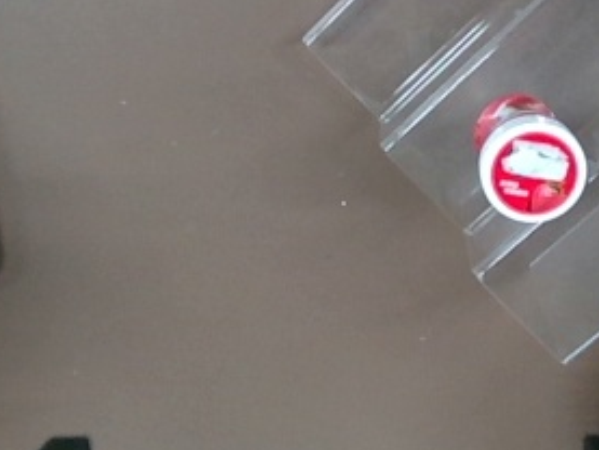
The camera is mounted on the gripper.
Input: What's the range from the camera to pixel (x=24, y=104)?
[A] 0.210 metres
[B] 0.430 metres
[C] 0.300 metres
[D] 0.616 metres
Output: [D]
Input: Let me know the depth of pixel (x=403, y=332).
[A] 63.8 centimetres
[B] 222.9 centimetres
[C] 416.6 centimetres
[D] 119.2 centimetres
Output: [A]
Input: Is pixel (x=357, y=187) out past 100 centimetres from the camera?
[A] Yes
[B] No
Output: [B]
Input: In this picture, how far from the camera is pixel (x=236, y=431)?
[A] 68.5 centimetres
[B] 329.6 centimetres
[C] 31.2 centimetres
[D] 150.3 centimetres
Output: [A]
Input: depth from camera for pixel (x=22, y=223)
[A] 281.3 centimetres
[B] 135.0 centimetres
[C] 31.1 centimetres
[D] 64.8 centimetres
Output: [D]
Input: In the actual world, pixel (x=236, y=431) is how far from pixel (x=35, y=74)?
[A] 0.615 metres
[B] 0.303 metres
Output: [B]
